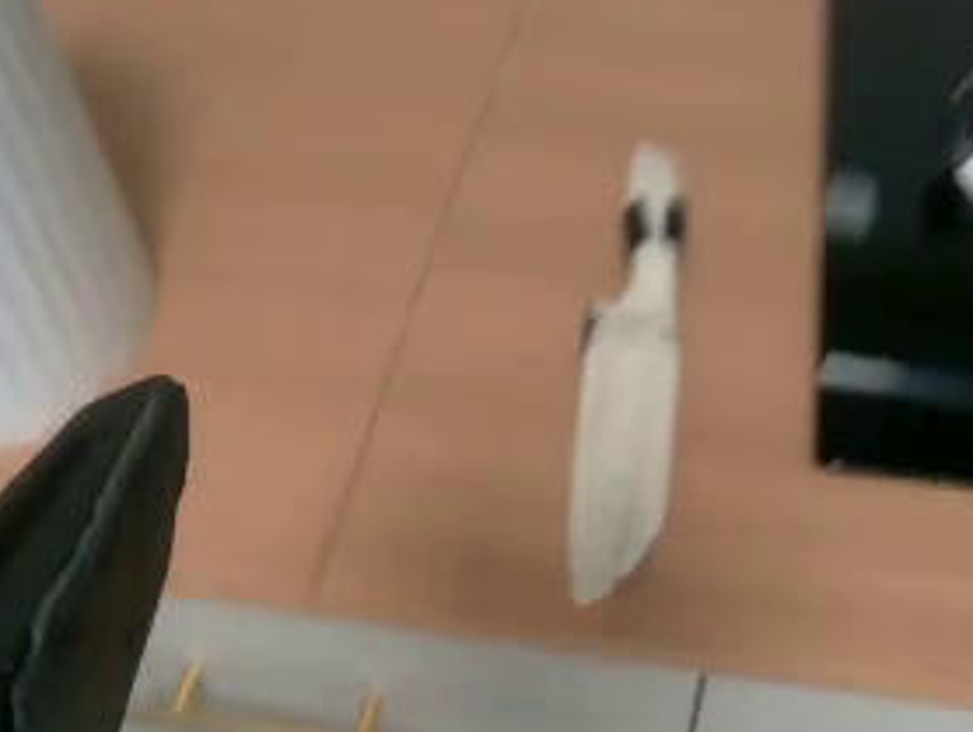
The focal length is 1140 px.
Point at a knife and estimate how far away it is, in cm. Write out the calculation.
Location: (628, 397)
Edge pixels: (583, 372), (678, 379)
Size in pixels = √((678 − 583)² + (379 − 372)²) = 95 px
Physical size ≈ 4.3 cm
Distance from the camera = focal length × physical size ÷ size in pixels = 1140 × 4.3 ÷ 95 = 51.6 cm
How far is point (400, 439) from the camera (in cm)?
51.9
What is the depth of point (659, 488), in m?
0.484
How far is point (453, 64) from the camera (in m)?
0.697
